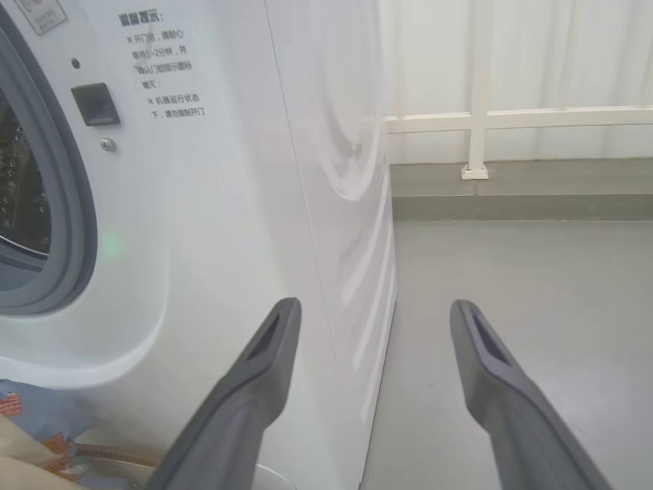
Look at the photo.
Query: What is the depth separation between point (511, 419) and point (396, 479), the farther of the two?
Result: That's about 40.0cm.
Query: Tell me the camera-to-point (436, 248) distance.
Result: 92.9cm, roughly.
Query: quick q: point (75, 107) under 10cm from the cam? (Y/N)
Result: N.
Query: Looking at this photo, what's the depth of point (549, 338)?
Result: About 62.4cm.
